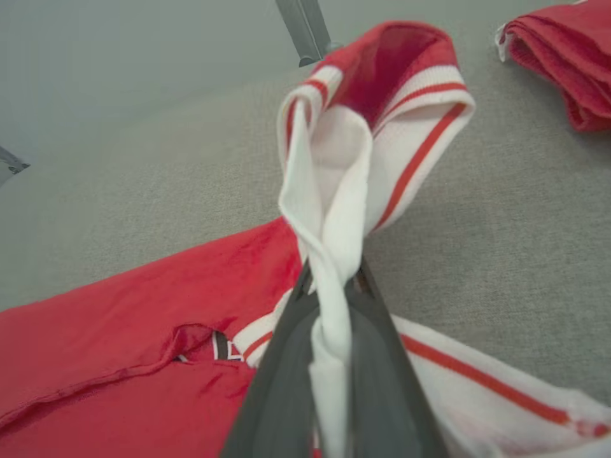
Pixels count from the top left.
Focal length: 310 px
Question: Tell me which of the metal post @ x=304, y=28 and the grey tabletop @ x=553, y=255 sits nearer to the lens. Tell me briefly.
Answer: The grey tabletop, I think.

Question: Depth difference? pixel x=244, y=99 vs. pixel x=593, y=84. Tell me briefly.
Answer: Around 20.0 cm deeper.

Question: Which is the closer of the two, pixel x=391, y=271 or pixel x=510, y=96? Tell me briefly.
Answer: Pixel x=391, y=271.

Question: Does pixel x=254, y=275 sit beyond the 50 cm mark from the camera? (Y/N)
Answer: N

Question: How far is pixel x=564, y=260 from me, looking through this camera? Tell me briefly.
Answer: Estimated at 14.7 cm.

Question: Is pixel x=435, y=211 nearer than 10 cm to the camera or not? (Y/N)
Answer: N

